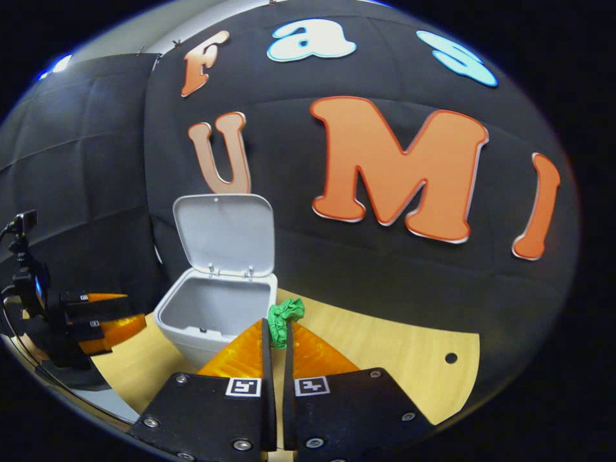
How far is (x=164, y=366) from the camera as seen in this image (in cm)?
35.5

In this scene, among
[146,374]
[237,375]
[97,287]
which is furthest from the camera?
[97,287]

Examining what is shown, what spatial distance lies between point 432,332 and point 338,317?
0.351 meters

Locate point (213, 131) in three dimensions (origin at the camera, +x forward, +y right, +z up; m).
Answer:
(0.506, -0.264, 0.342)

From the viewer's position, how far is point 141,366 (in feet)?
1.056

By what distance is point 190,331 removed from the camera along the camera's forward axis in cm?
24.9

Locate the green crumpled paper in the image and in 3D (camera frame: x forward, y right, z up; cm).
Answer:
(283,317), at (13.2, -1.5, -6.8)

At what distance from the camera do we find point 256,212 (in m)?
0.344

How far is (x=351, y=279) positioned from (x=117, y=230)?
0.932m

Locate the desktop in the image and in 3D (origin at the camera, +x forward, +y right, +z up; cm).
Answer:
(384, 359), at (45.6, 23.9, -40.4)

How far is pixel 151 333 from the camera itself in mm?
452

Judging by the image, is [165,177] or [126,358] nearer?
[126,358]

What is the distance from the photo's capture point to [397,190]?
37.6cm

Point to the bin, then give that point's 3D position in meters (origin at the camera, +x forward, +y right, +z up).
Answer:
(214,315), at (0.469, -0.240, -0.258)

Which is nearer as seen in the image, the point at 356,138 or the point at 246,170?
the point at 356,138

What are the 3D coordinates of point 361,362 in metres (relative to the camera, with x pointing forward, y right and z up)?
(0.453, 0.169, -0.404)

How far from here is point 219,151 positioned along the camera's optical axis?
1.766 ft

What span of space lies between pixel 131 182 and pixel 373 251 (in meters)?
0.976

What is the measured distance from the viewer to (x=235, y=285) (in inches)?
16.72

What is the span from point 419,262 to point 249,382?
0.469 meters
